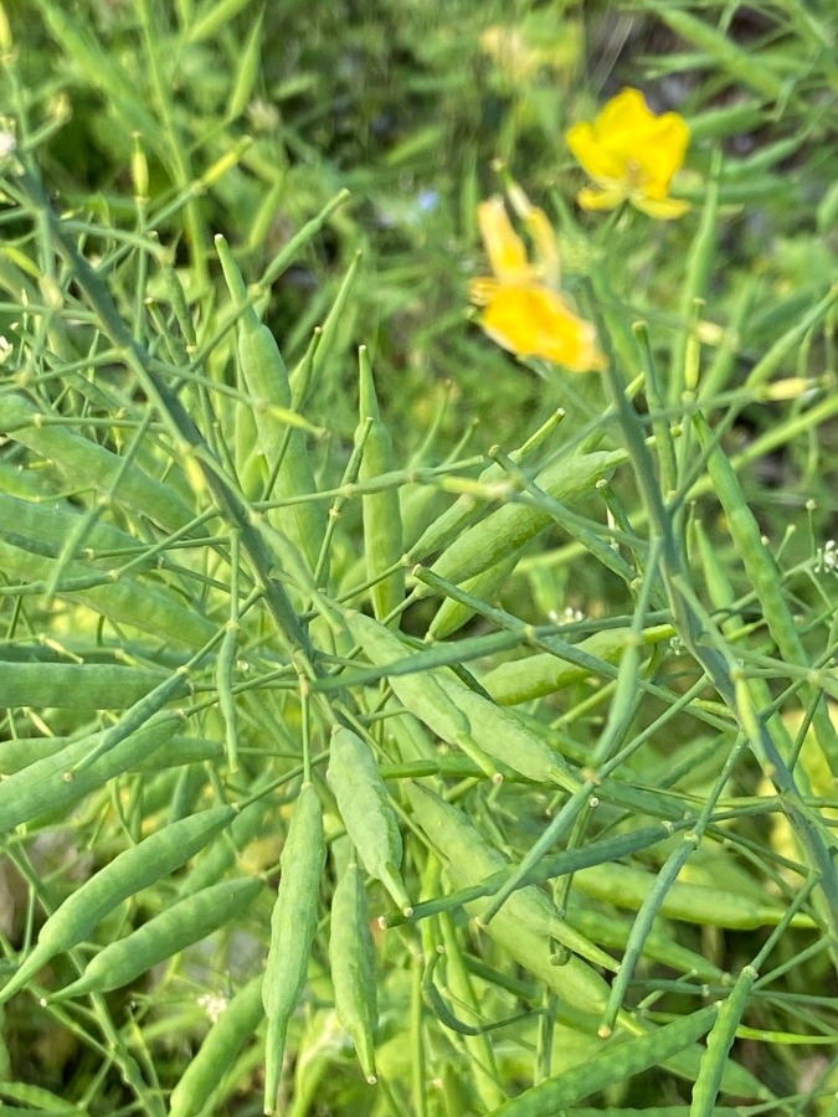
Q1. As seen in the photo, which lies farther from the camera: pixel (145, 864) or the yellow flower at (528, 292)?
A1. Pixel (145, 864).

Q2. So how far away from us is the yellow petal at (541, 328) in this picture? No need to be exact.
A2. 25 cm.

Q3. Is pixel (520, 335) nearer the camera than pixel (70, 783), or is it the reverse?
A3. Pixel (520, 335).

